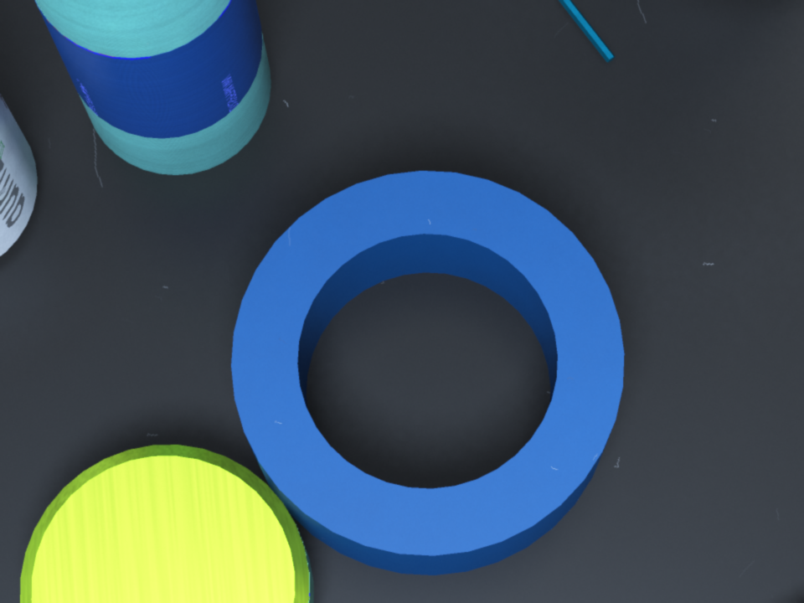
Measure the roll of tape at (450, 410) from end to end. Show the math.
Physical span ≈ 12.1 cm
Endpoints: (341, 191), (520, 550)
Span in pixels = √((520 − 341)² + (550 − 191)²) = 401 px
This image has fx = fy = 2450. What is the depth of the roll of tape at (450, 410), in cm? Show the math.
Distance from the camera = focal length × physical span ÷ span in pixels = 2450 × 12.1 ÷ 401 = 73.9 cm
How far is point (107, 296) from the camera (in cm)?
77.0
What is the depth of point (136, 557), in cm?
71.6
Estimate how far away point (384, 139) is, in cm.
78.0
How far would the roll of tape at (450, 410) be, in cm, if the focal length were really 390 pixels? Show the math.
Distance from the camera = focal length × physical span ÷ span in pixels = 390 × 12.1 ÷ 401 = 11.8 cm
